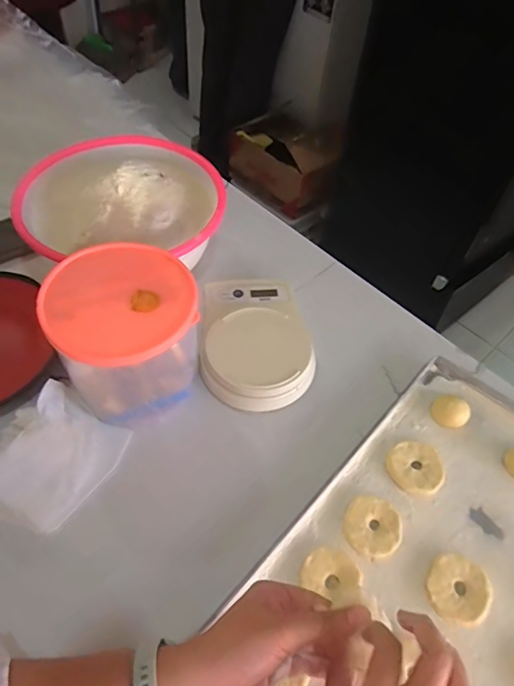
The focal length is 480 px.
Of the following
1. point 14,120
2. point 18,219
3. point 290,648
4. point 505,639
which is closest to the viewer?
point 290,648

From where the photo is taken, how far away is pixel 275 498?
49.9 centimetres

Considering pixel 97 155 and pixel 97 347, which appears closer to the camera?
pixel 97 347

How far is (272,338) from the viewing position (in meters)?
0.578

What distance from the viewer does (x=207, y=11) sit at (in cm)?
154.6

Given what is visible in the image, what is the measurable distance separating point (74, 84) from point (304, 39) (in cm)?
100.9

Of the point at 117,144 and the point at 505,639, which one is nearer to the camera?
the point at 505,639

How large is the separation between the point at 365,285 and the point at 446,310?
2.920 ft

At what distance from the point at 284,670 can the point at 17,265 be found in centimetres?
60.1

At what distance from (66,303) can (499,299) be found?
169.6 cm

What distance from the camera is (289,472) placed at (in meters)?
0.517

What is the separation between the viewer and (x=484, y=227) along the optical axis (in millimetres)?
1273

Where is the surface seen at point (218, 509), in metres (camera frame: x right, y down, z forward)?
(-0.039, 0.172, 0.499)

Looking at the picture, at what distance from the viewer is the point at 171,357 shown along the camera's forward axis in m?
0.509

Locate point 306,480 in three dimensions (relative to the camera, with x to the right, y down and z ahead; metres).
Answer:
(0.052, 0.144, 0.508)

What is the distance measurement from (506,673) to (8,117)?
1.006m

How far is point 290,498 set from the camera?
1.626 ft

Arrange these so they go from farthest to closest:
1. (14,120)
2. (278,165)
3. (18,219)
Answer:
(278,165)
(14,120)
(18,219)

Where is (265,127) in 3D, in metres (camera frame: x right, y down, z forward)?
(0.031, -0.782, 1.755)

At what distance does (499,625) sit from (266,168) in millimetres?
1448

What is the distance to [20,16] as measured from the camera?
812mm

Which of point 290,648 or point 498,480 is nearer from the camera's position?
point 290,648

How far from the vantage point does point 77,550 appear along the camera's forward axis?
466mm
